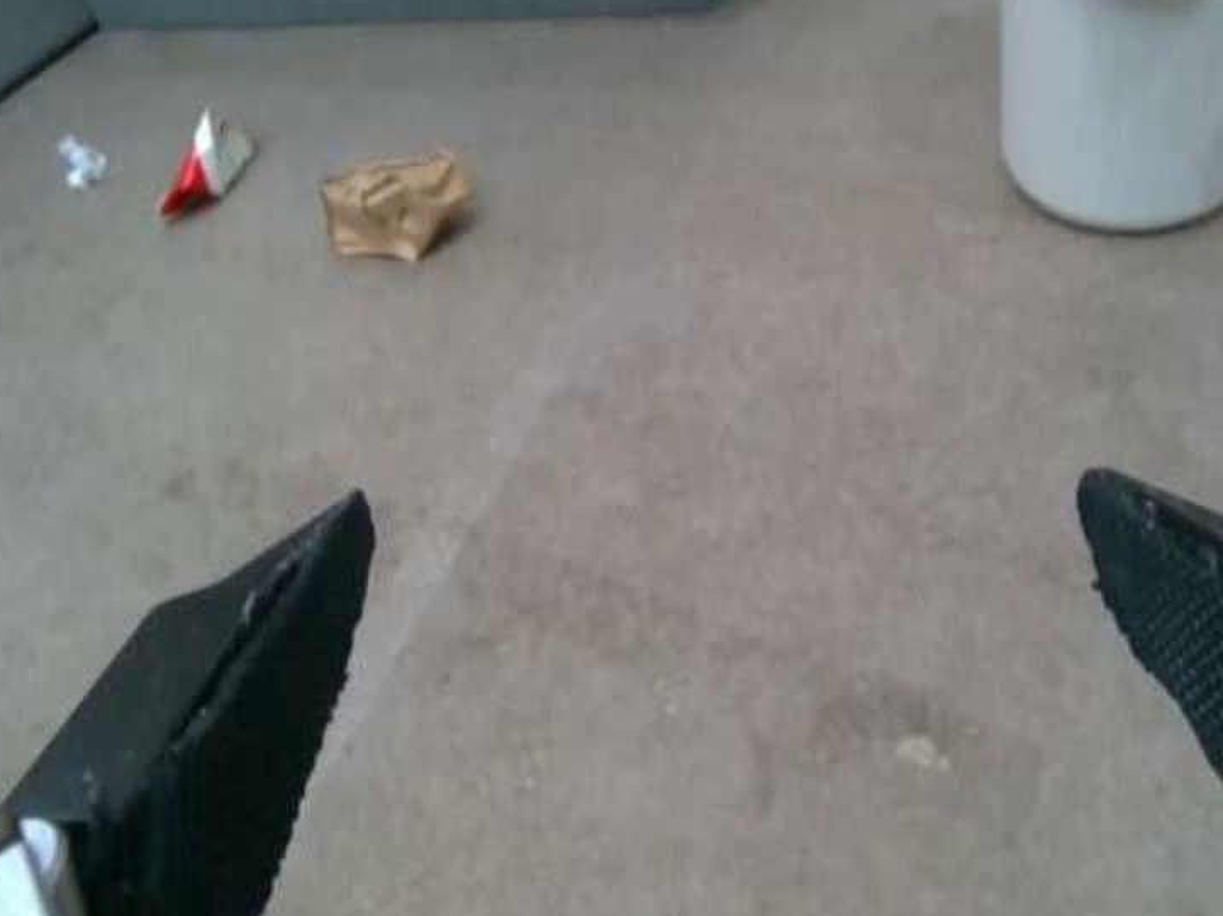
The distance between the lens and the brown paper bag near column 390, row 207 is 90.3 cm.
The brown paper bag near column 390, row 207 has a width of 10.6 cm.
